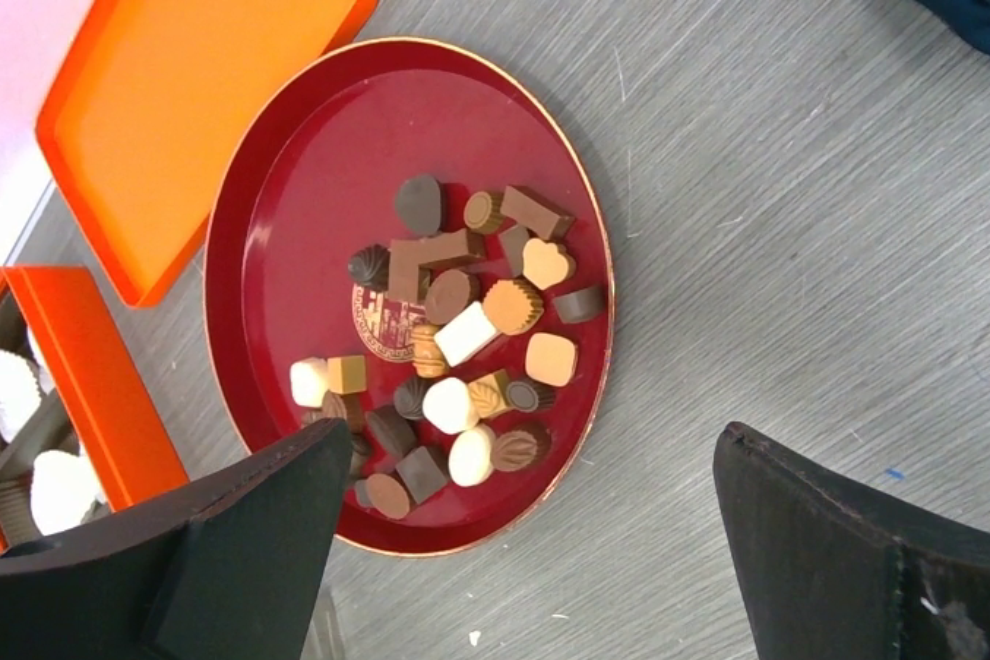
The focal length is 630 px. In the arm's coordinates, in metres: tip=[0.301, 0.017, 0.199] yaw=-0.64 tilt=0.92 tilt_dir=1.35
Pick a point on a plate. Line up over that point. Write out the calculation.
Plate: pixel (398, 109)
Going straight down, the gripper lands at: (707, 375)
Gap right in the image ≈ -0.184 m
Gap up in the image ≈ 0.155 m
Image right, in the arm's axes = (cos(yaw), sin(yaw)) = (cos(-0.64), sin(-0.64)) = (0.802, -0.597)
Image up, in the arm's axes = (-sin(yaw), cos(yaw)) = (0.597, 0.802)
Move = gap right × image right + gap up × image up = -0.184 × (0.802, -0.597) + 0.155 × (0.597, 0.802) = (-0.055, 0.234) m
New position = tip + move = (0.301, 0.017) + (-0.055, 0.234) = (0.246, 0.251) m
Length of the move = √((-0.055)² + 0.234²) = 0.240 m
Lined up to begin with (within 0.02 m)? 0.240 ≥ 0.02, so no
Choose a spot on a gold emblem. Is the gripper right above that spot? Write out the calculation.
Gold emblem: pixel (385, 318)
Going straight down, the gripper lands at: (707, 375)
Gap right in the image ≈ -0.198 m
Gap up in the image ≈ 0.028 m
Image right, in the arm's axes = (cos(yaw), sin(yaw)) = (cos(-0.64), sin(-0.64)) = (0.802, -0.597)
Image up, in the arm's axes = (-sin(yaw), cos(yaw)) = (0.597, 0.802)
Move = gap right × image right + gap up × image up = -0.198 × (0.802, -0.597) + 0.028 × (0.597, 0.802) = (-0.142, 0.141) m
New position = tip + move = (0.301, 0.017) + (-0.142, 0.141) = (0.159, 0.158) m
Length of the move = √((-0.142)² + 0.141²) = 0.200 m
Lined up (within 0.02 m)? 0.200 ≥ 0.02, so no
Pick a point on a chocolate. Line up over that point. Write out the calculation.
Chocolate: pixel (454, 289)
Going straight down, the gripper lands at: (707, 375)
Gap right in the image ≈ -0.134 m
Gap up in the image ≈ 0.045 m
Image right, in the arm's axes = (cos(yaw), sin(yaw)) = (cos(-0.64), sin(-0.64)) = (0.802, -0.597)
Image up, in the arm's axes = (-sin(yaw), cos(yaw)) = (0.597, 0.802)
Move = gap right × image right + gap up × image up = -0.134 × (0.802, -0.597) + 0.045 × (0.597, 0.802) = (-0.081, 0.116) m
New position = tip + move = (0.301, 0.017) + (-0.081, 0.116) = (0.220, 0.133) m
Length of the move = √((-0.081)² + 0.116²) = 0.141 m
Lined up to begin with (within 0.02 m)? 0.141 ≥ 0.02, so no
